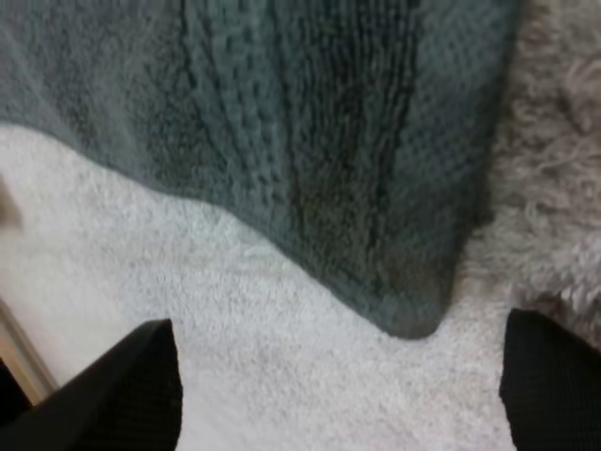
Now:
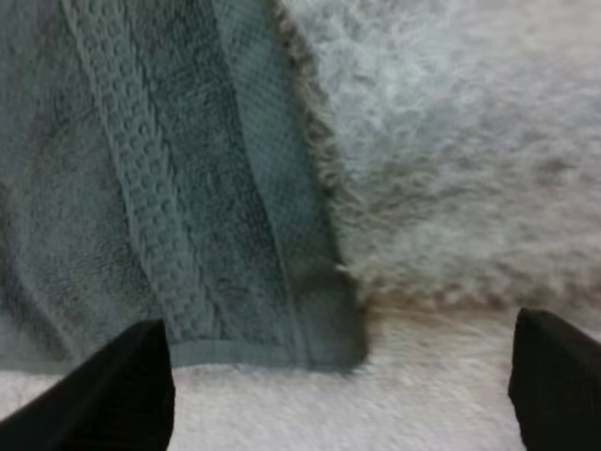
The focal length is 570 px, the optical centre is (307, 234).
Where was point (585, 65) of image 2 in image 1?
out of view
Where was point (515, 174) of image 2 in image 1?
out of view
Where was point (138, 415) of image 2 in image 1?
on the gripper
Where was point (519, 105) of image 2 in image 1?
out of view
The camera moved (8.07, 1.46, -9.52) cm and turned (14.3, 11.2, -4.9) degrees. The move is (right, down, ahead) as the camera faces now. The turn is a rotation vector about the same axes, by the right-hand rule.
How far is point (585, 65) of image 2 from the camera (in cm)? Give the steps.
Same point in image 1: out of view, so can't triangulate
Depth by eye ≈ 11.2 cm
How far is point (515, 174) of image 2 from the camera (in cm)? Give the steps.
Same point in image 1: out of view, so can't triangulate
Depth by eye ≈ 12.2 cm
